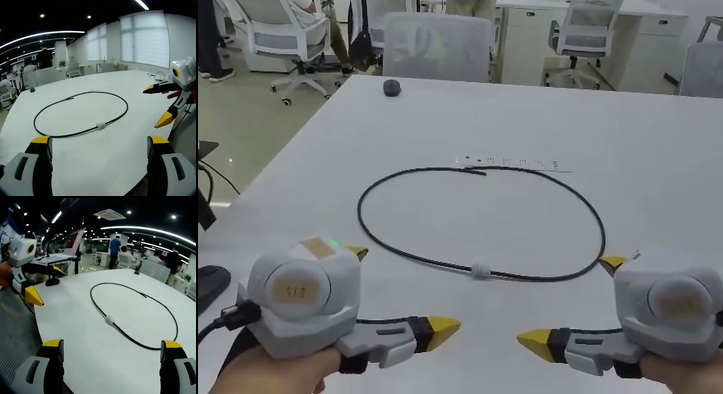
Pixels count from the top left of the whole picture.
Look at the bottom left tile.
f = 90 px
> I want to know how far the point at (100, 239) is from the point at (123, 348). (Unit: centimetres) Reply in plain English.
The point at (100, 239) and the point at (123, 348) sit about 661.4cm from each other.
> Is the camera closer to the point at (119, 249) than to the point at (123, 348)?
no
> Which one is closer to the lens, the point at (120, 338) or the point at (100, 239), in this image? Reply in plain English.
Of the two, the point at (120, 338) and the point at (100, 239), the one nearest the camera is the point at (120, 338).
